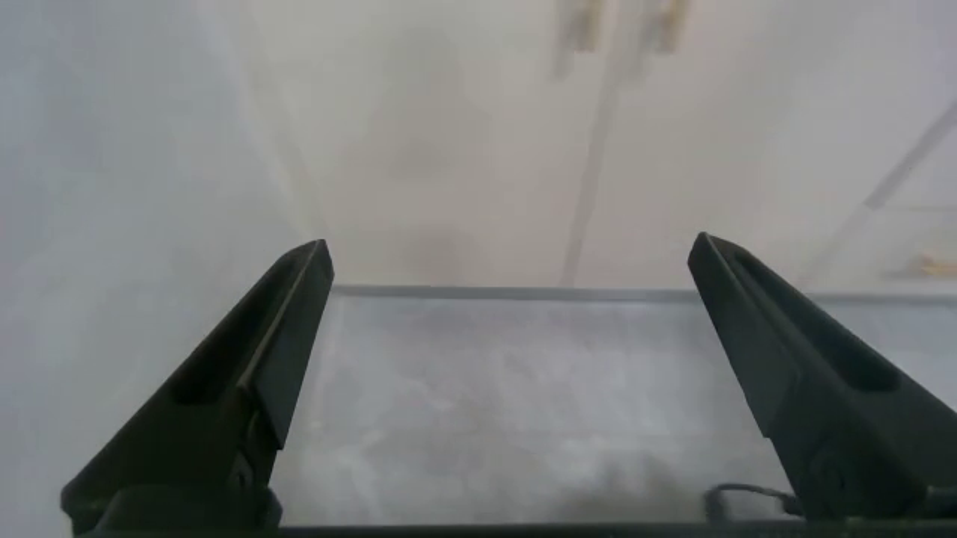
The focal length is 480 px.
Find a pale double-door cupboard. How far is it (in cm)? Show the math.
Pixel: (449, 135)
Endpoints: (275, 146), (921, 146)
Span in the image = 921 - 275 = 646 px
True span ~ 80.0 cm
Depth = focal length * true span / span in the image = 480 * 80.0 / 646 = 59.4 cm
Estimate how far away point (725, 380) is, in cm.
84.6
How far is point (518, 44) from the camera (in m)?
0.49
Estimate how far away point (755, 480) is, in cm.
74.2
